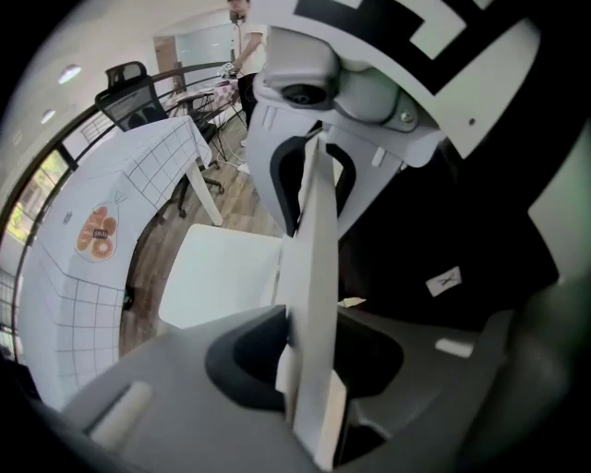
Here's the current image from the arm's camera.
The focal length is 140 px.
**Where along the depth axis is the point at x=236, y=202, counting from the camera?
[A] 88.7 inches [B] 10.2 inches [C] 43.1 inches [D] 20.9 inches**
C

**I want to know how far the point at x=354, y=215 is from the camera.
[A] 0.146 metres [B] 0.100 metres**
B

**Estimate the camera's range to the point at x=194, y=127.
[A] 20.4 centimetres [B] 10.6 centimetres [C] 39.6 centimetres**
C

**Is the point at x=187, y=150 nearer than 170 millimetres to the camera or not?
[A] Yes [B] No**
B

